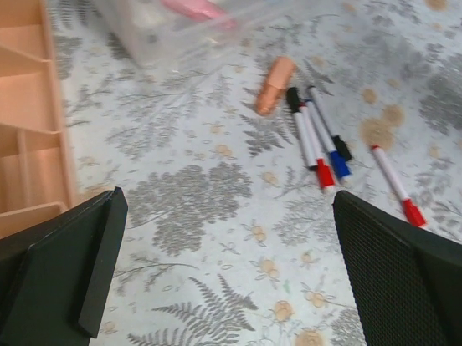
quick one: in the image, would the red-capped white marker at <412, 208> go down or up to get to the orange highlighter at <276, 82>? Answer: up
If you use the red-capped white marker at <412, 208> as a reference, is the orange highlighter at <276, 82> on the left or the right in the photo? Answer: left
